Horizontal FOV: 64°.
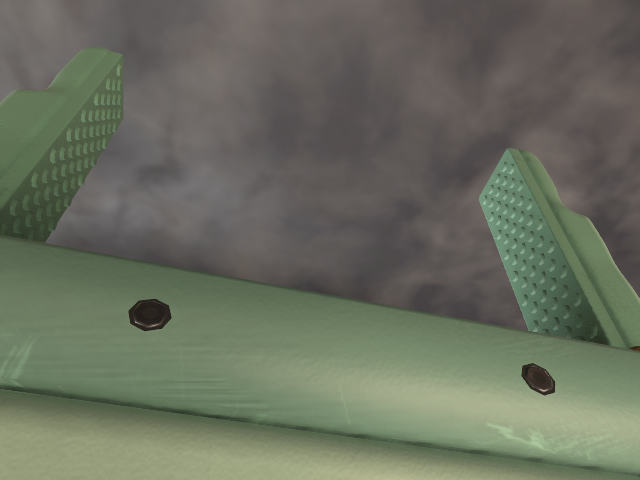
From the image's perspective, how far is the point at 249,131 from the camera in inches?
8.82

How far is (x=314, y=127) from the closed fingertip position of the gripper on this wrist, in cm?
7.5

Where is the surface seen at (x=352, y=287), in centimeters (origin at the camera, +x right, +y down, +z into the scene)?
(1.9, 2.7, 28.9)

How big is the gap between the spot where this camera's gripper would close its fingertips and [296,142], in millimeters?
80

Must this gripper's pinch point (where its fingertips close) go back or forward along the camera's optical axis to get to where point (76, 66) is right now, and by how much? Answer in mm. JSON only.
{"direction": "back", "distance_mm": 28}

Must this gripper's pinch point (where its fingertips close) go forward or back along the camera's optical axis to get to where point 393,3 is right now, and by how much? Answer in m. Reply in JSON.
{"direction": "forward", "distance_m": 0.039}

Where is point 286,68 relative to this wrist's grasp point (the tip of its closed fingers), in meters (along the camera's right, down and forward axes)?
(-0.013, -0.038, 0.056)

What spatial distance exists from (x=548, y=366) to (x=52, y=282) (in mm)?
65

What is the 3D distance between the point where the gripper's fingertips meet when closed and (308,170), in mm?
88

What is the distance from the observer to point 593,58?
0.662 ft

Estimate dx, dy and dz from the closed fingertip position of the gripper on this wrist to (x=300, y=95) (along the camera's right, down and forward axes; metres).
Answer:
(-0.008, -0.029, 0.063)

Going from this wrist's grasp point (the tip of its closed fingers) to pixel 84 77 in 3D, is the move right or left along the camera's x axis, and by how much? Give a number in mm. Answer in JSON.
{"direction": "left", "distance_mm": 55}

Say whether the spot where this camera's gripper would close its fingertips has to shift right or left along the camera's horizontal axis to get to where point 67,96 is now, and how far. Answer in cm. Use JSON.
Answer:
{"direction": "left", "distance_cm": 5.5}

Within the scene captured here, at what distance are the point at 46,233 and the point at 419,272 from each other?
21.0cm

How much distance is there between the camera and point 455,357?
0.066 meters

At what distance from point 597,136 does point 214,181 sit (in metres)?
0.175

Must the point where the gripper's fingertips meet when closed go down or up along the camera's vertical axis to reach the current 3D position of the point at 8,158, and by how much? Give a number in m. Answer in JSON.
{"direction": "down", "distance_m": 0.017}

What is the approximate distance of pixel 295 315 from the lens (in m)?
0.065

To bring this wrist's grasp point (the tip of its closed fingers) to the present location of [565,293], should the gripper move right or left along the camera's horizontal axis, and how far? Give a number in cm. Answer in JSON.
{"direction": "right", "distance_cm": 5.4}

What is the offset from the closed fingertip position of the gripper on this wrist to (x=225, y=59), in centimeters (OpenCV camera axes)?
(-3.7, -4.1, 5.3)
